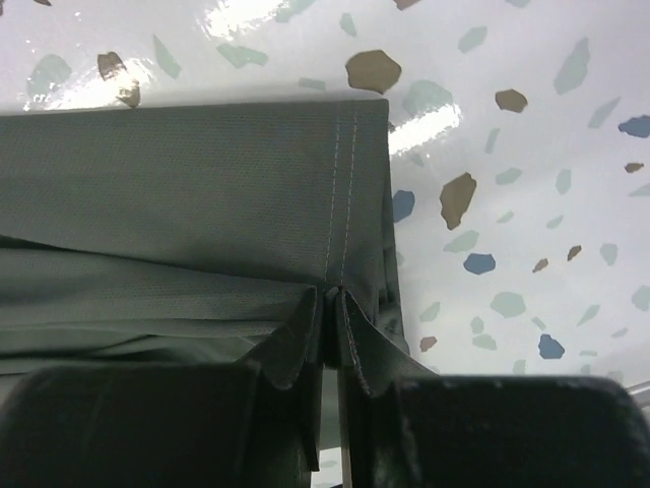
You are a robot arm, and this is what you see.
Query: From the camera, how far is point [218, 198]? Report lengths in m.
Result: It's about 0.163 m away.
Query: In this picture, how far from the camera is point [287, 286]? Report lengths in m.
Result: Somewhere near 0.175 m.
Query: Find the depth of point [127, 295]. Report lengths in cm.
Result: Roughly 17.5 cm.
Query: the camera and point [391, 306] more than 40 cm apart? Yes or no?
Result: no
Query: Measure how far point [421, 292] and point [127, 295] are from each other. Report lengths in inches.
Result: It comes to 5.4 in.
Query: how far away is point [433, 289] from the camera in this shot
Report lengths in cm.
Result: The depth is 20.1 cm.
